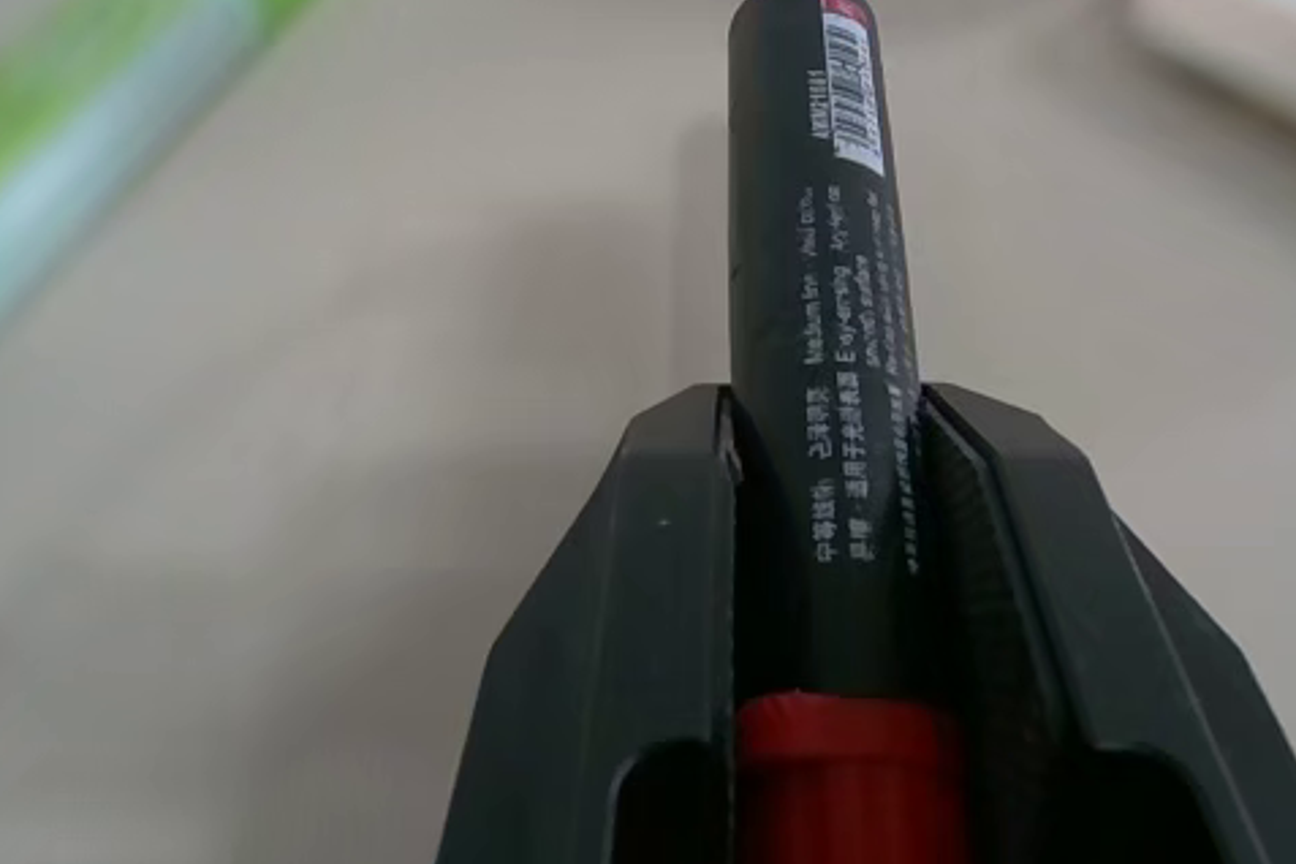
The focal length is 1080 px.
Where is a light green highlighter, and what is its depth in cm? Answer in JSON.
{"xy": [1, 175], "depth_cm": 13.3}
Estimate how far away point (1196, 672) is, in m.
0.061
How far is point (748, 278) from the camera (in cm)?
10.3
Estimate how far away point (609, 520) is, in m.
0.070
